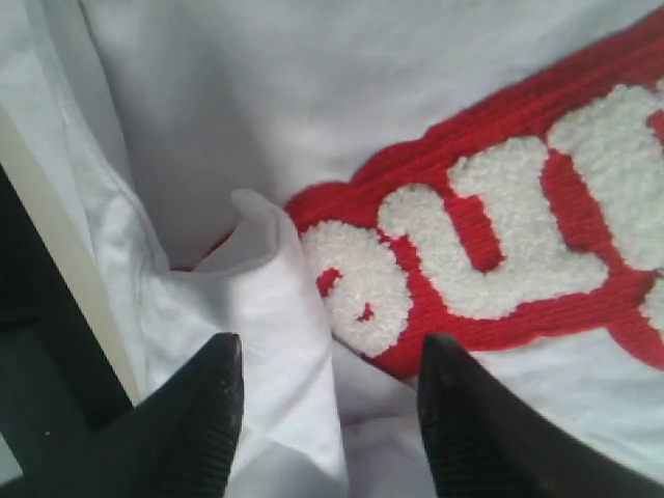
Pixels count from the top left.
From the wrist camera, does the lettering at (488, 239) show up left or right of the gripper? right
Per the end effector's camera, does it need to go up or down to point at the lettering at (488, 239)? up
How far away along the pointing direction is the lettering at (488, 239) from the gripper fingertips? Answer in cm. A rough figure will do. 3
